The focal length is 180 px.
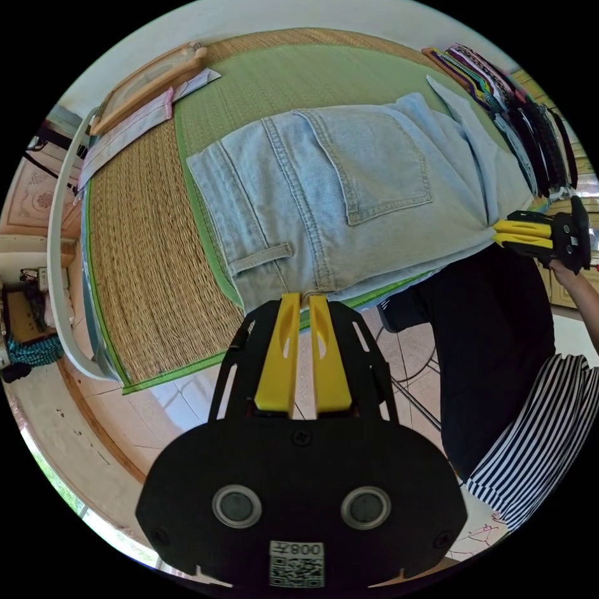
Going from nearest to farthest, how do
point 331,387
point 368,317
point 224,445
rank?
point 224,445 < point 331,387 < point 368,317

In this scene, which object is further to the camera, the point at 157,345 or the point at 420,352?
the point at 420,352

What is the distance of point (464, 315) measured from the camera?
0.24m

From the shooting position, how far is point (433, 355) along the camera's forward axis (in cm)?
83.6

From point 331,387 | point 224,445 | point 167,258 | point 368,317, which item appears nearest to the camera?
point 224,445

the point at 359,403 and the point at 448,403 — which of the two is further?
the point at 448,403

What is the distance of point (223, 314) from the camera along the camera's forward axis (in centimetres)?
21.2

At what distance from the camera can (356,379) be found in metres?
0.07

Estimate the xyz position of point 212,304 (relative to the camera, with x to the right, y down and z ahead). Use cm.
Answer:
(-10.8, 0.6, 21.0)

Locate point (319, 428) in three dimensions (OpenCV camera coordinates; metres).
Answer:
(0.006, 0.041, 0.048)

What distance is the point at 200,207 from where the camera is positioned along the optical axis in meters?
0.20

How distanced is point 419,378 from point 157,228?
1.25m

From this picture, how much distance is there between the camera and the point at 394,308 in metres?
0.51

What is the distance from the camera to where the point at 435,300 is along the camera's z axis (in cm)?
30.7

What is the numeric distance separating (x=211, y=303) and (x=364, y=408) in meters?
0.21

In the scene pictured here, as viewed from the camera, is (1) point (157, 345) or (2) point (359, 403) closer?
(2) point (359, 403)

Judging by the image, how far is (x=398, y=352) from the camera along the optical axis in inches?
32.31

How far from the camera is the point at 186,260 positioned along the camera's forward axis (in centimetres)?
20.4

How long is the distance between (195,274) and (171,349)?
0.11 meters

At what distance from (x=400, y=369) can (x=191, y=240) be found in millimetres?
1039

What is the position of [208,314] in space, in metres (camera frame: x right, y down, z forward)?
(-0.115, 0.019, 0.211)

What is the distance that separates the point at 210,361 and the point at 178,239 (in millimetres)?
168

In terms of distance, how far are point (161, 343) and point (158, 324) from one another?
0.03 m
